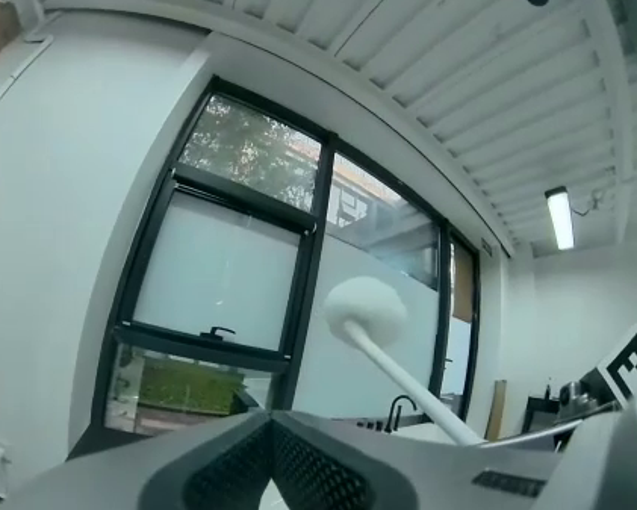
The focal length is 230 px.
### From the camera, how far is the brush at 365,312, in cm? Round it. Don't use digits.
thirty-one centimetres

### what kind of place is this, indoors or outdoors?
Indoors, a white-walled room

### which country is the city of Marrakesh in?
Marrakesh is in Morocco.

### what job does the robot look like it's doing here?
Unclear, maybe cleaning with a white-headed brush

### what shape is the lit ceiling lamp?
Long, narrow rectangle

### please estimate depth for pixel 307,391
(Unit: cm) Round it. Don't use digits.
one hundred forty-one centimetres

